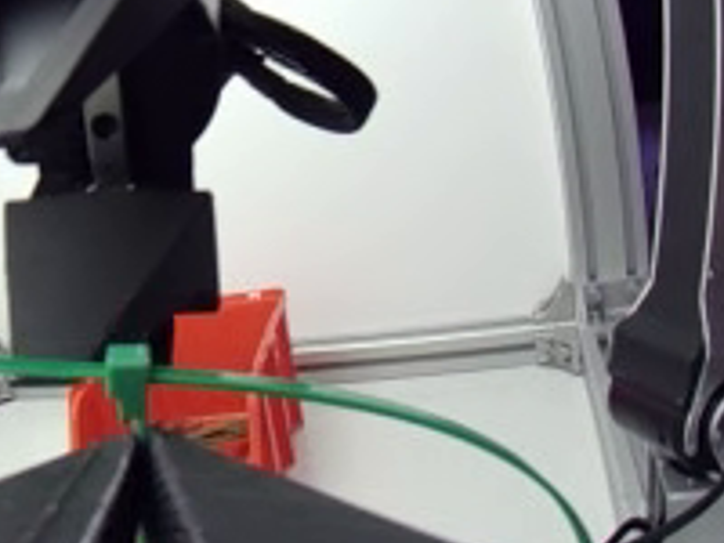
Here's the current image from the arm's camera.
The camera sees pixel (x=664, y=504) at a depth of 41.5 centimetres.
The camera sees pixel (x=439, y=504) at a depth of 59.8 centimetres.
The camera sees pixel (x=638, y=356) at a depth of 41.6 centimetres.
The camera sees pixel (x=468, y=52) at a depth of 76.5 centimetres.
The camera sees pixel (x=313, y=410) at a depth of 78.2 centimetres.
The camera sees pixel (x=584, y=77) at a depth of 71.8 centimetres.
